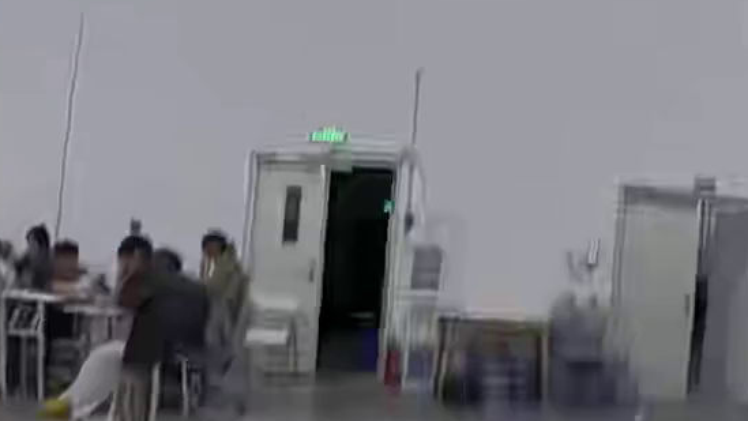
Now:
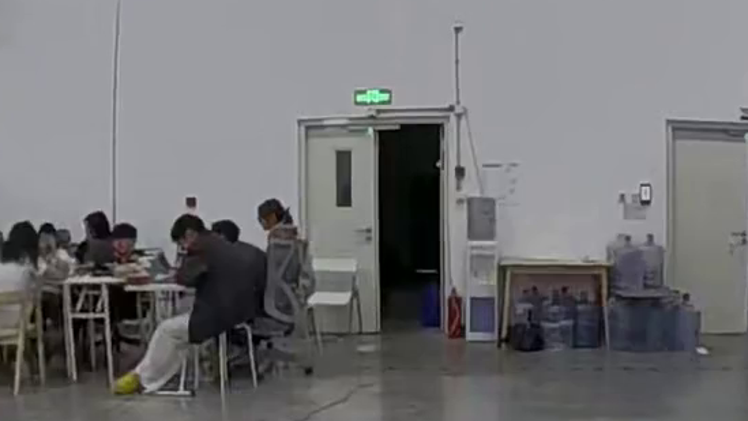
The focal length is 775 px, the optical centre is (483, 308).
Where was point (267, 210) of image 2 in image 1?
[211, 241]
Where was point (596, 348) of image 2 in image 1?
[533, 407]
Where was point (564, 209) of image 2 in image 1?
[508, 265]
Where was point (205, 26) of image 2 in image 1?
[168, 47]
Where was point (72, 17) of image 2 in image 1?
[37, 23]
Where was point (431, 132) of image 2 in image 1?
[383, 177]
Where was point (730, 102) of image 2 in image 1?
[686, 171]
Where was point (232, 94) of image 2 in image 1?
[188, 119]
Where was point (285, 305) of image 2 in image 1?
[223, 340]
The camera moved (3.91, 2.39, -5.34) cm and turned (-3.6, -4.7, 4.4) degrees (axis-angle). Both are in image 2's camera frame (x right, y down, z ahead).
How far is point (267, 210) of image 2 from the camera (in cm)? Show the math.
In image 1: (211, 241)
Lens distortion: too large to triangulate
Depth ~ 552.3 cm
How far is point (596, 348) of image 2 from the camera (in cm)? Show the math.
In image 1: (533, 407)
Lens distortion: small
Corrected for the turn = (533, 407) rotated by (3.6, 4.7, -4.4) degrees = (602, 352)
Shift in x = 602 - 596 = 6 px, too small to triangulate
Depth ~ 656.6 cm
